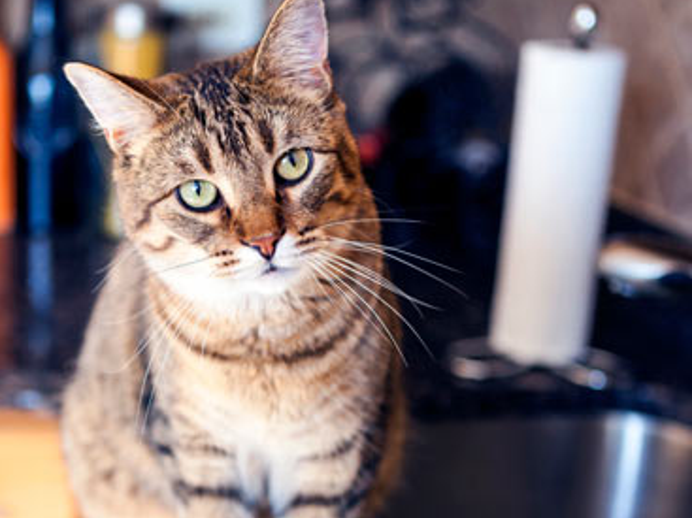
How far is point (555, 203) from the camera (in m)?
1.312
